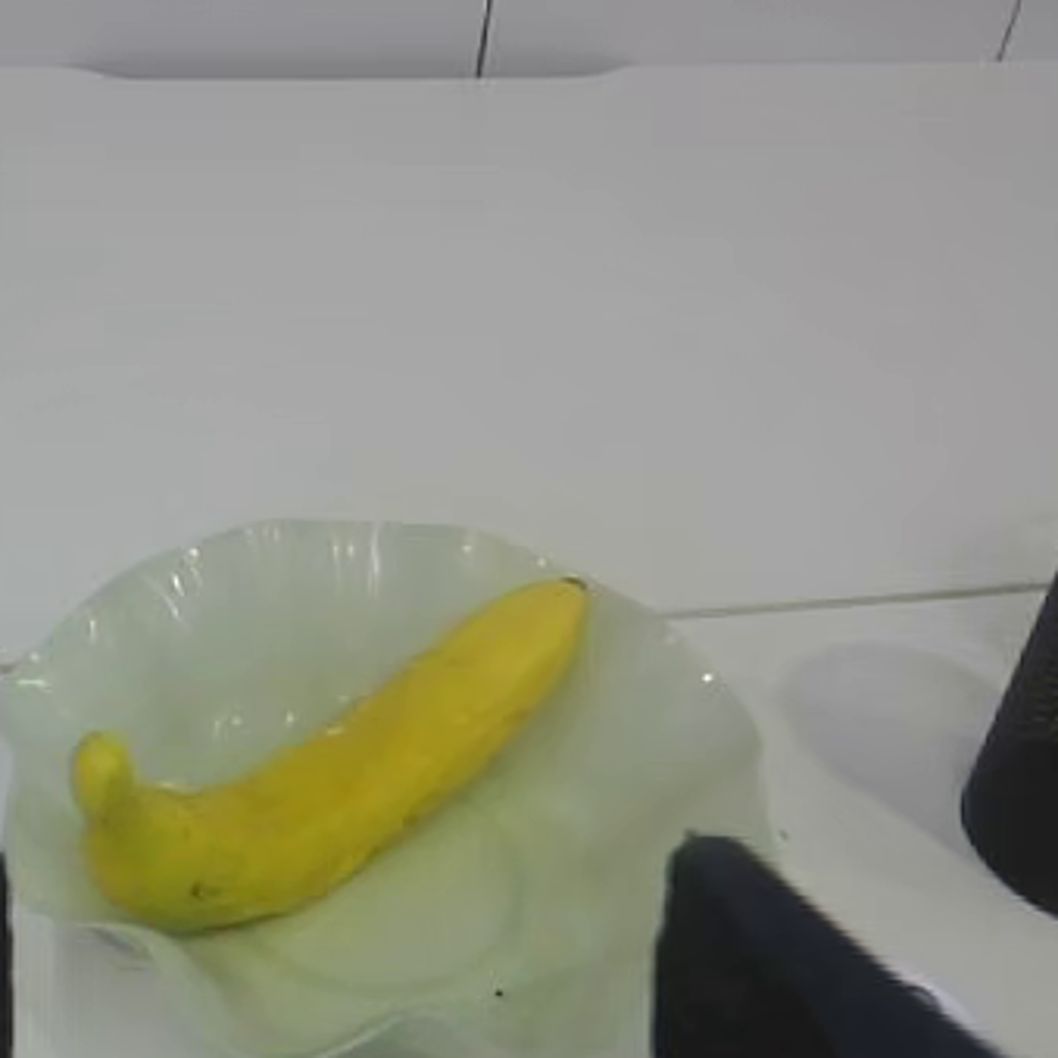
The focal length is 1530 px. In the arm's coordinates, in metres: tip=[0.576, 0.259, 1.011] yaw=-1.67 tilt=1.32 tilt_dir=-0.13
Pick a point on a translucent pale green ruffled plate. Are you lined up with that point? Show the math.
Translucent pale green ruffled plate: at (678, 788)
Going straight down, the gripper lands: below the picture
Gap right in the picture ≈ 0.128 m
Gap up in the picture ≈ 0.250 m
Picture right, in the arm's axes = (cos(yaw), sin(yaw)) = (cos(-1.67), sin(-1.67)) = (-0.099, -0.995)
Picture up, in the arm's axes = (-sin(yaw), cos(yaw)) = (0.995, -0.099)
Move = gap right · picture right + gap up · picture up = 0.128 · (-0.099, -0.995) + 0.250 · (0.995, -0.099) = (0.236, -0.152) m
Goal = tip + move = (0.576, 0.259) + (0.236, -0.152) = (0.812, 0.107) m
Length of the move = √(0.236² + (-0.152)²) = 0.281 m
Lined up (within 0.02 m)? 0.281 ≥ 0.02, so no
